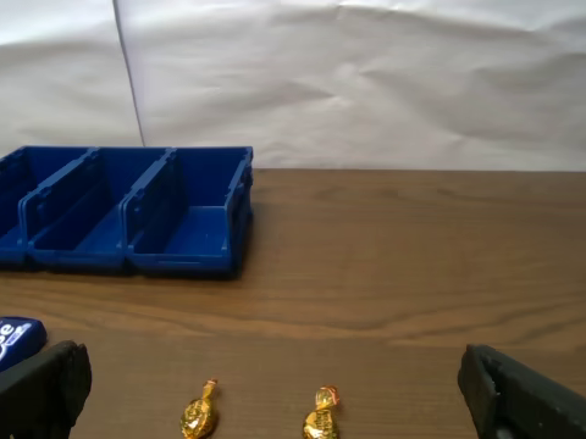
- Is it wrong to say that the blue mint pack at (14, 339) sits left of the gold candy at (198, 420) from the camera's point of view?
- No
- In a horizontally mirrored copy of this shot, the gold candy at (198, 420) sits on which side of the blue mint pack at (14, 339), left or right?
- Left
